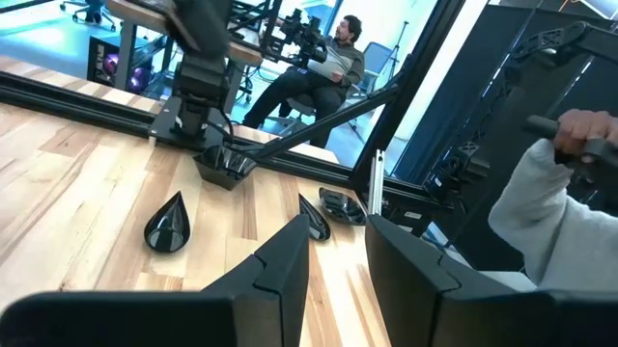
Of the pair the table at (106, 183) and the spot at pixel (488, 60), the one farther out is the spot at pixel (488, 60).
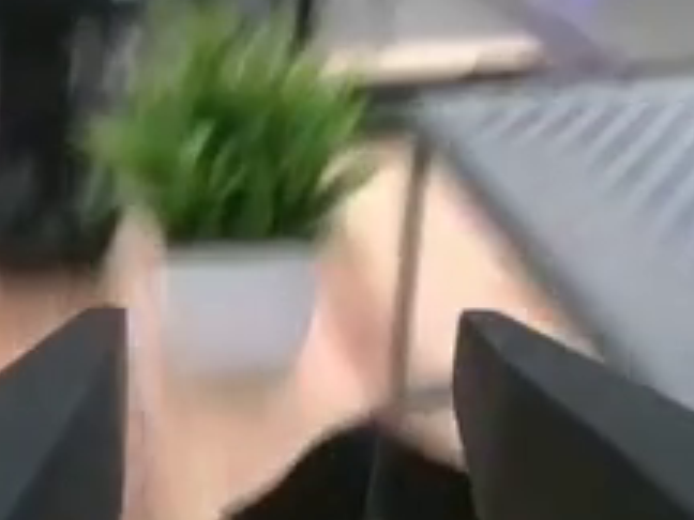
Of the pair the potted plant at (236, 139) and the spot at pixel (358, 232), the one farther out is the spot at pixel (358, 232).
